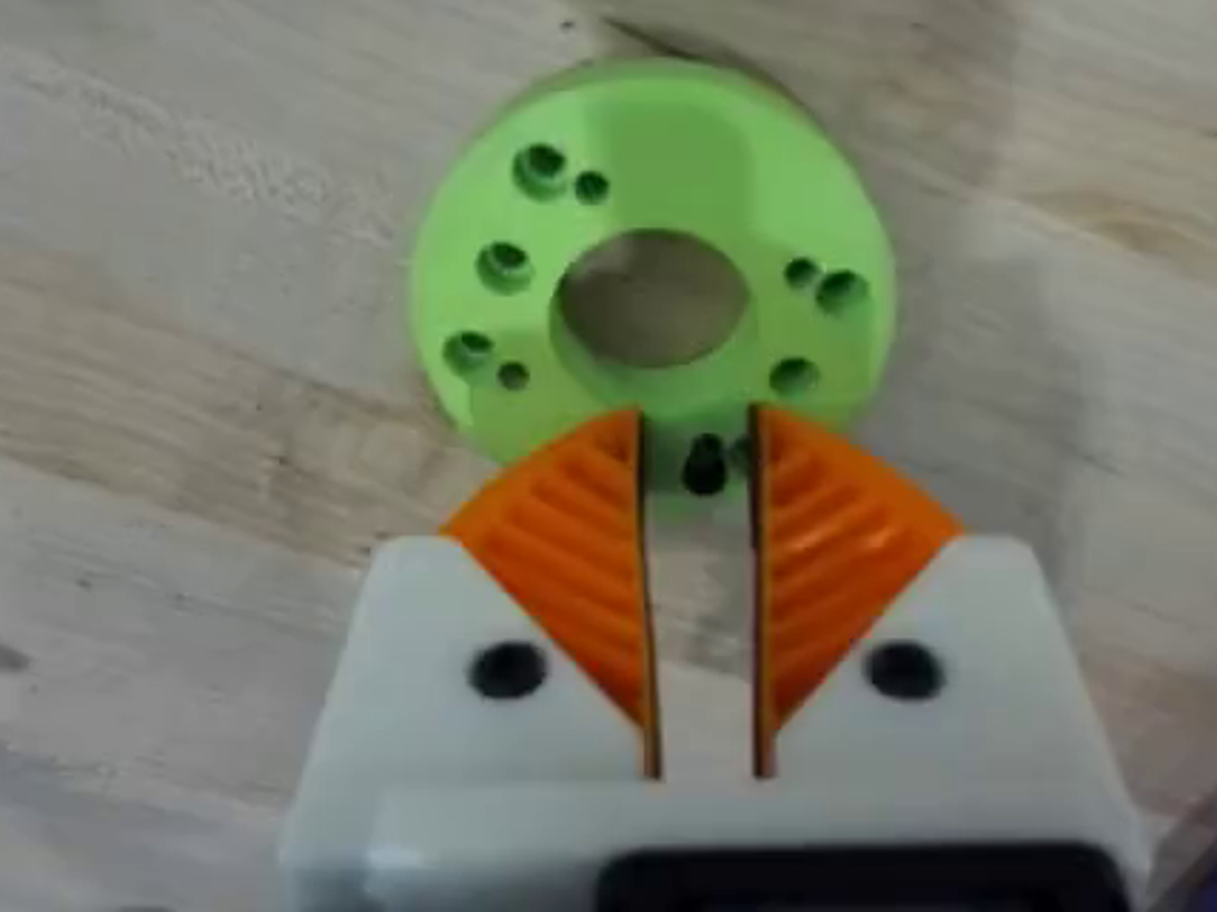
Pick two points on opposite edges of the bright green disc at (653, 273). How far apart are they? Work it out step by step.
Actual size ≈ 8.5 cm
Endpoints: (427, 224), (894, 326)
Apparent size = √((894 − 427)² + (326 − 224)²) = 478 px
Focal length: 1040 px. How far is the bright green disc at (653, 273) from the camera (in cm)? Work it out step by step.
Distance = focal length × actual size / apparent size = 1040 × 8.5 / 478 = 18.5 cm
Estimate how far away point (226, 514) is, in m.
0.232
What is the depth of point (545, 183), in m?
0.180
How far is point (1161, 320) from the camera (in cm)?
21.5
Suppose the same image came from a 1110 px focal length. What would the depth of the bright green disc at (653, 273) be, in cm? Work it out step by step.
Distance = focal length × actual size / apparent size = 1110 × 8.5 / 478 = 19.7 cm
